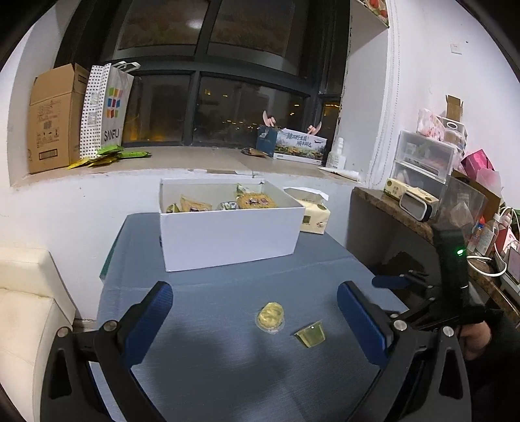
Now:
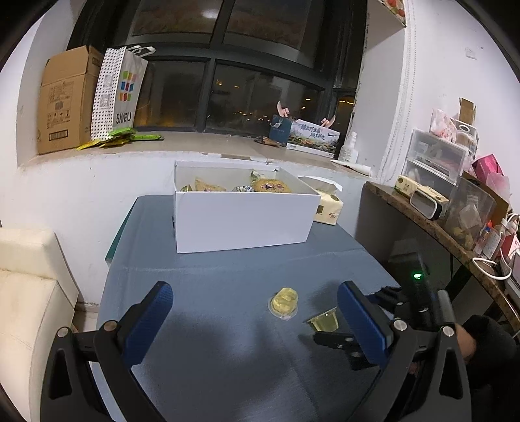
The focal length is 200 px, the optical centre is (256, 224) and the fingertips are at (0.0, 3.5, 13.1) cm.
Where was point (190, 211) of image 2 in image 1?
[177, 231]
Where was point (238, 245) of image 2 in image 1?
[225, 261]
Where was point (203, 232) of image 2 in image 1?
[189, 251]
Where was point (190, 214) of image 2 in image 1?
[177, 233]
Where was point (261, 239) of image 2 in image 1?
[247, 253]
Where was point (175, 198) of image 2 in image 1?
[160, 219]
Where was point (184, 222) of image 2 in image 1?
[171, 242]
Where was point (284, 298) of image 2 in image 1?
[270, 313]
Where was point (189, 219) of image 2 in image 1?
[176, 239]
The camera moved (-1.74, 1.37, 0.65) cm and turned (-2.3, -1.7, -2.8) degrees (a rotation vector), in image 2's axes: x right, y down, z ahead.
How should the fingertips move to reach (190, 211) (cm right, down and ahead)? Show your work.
Match in image 1: (177, 231)
Lens distortion: small
Without the rotation = (177, 231) rotated by (2.3, 1.7, 2.8) degrees = (184, 219)
Disparity in y = 219 - 211 = 8 px, too small to triangulate
Estimated depth ≈ 30.2 cm
Right of the camera ≈ -10.2 cm
Down from the camera ≈ -2.1 cm
From the fingertips = (right, down, depth) - fingertips = (-10.2, -2.1, 30.2) - (0.0, 3.5, 13.1) = (-10.2, -5.6, 17.1) cm
Would the fingertips close on that exact spot? no
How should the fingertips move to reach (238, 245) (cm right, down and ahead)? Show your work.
Match in image 1: (225, 261)
Lens distortion: small
Without the rotation = (225, 261) rotated by (2.3, 1.7, 2.8) degrees = (230, 251)
Disparity in x = 230 - 238 = -8 px, too small to triangulate
Estimated depth ≈ 37.6 cm
Right of the camera = (x - centre x) × depth / focal length = (238 - 256) × 37.6 / 200 = -3.4 cm
Down from the camera = (y - centre y) × depth / focal length = (245 - 224) × 37.6 / 200 = 3.9 cm
From the fingertips = (right, down, depth) - fingertips = (-3.4, 3.9, 37.6) - (0.0, 3.5, 13.1) = (-3.4, 0.4, 24.5) cm
Would the fingertips close on that exact spot? no
